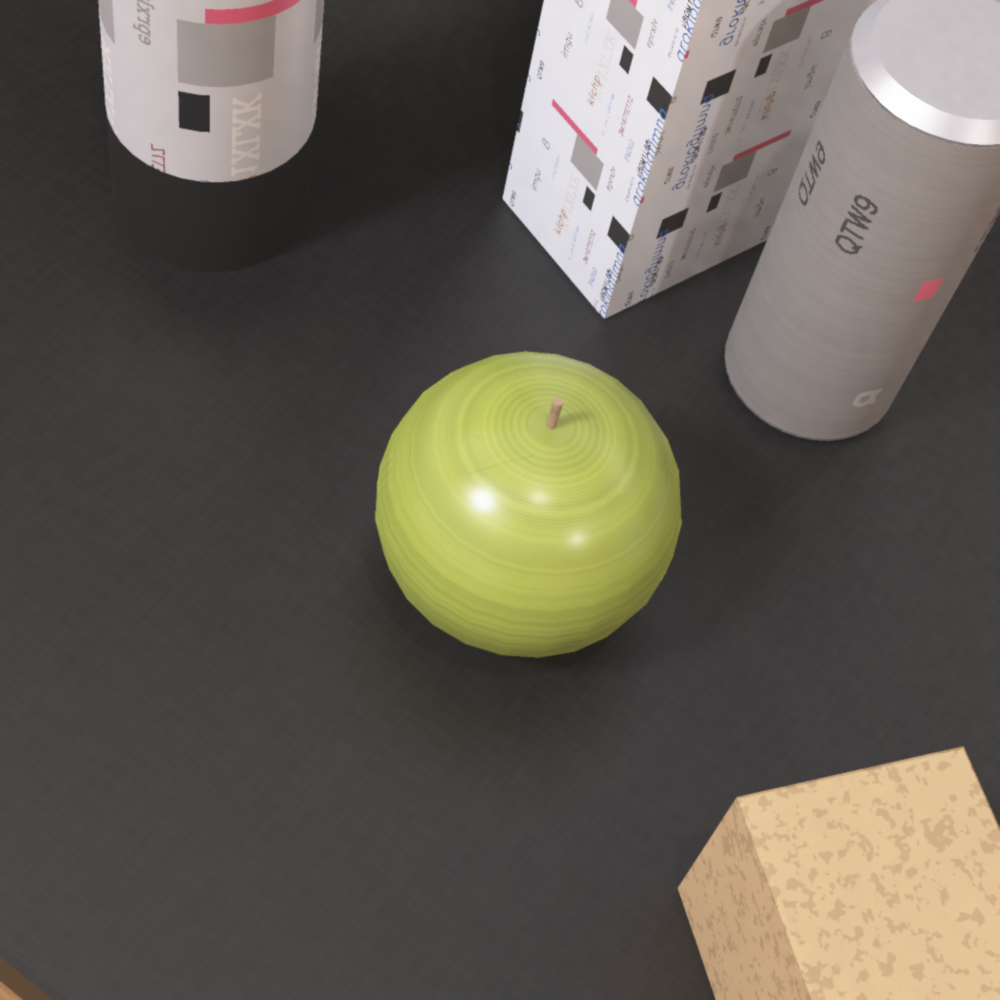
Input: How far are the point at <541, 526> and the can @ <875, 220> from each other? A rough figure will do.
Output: 12 cm
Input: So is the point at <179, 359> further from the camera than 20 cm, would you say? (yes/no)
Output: Yes
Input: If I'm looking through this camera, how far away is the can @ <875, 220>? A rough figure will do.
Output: 44 cm
